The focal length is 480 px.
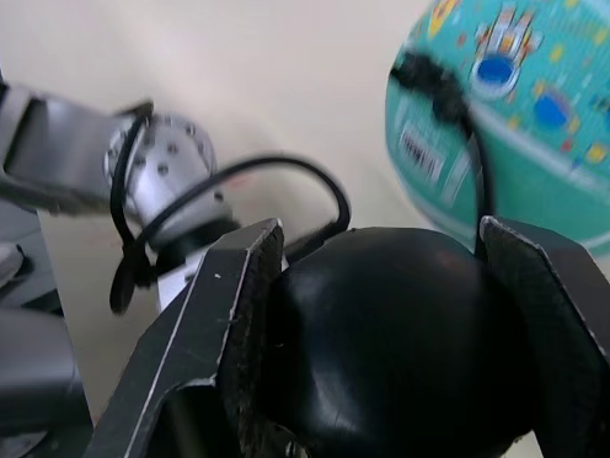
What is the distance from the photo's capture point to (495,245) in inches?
3.56

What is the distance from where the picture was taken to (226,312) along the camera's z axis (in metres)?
0.07

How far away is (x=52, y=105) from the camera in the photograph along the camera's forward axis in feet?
0.86

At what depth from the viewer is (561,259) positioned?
0.228ft

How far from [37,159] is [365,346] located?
9.45 inches

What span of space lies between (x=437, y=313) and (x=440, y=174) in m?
0.18

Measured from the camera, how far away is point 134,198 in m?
0.26

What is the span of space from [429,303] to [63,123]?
0.25m

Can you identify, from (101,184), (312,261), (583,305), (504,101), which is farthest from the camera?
(101,184)

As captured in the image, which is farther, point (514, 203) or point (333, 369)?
point (514, 203)

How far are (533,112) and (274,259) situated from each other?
0.17m

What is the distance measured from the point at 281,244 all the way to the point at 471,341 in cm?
4.2

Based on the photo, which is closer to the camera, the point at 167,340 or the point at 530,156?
the point at 167,340

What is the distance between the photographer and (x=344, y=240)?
0.302 feet

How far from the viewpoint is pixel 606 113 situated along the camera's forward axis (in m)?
0.20

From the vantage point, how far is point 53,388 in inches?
17.75

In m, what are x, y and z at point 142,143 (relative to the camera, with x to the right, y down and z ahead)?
(-0.086, -0.045, 0.258)

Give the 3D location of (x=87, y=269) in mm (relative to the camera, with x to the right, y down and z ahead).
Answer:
(-139, 25, 319)

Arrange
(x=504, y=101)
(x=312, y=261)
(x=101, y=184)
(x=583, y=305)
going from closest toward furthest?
1. (x=583, y=305)
2. (x=312, y=261)
3. (x=504, y=101)
4. (x=101, y=184)

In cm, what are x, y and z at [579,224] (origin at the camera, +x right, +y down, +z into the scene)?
(13.5, -0.2, 22.8)

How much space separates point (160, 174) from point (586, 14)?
8.50 inches

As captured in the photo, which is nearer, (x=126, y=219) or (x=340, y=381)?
(x=340, y=381)

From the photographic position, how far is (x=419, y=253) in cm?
8.6
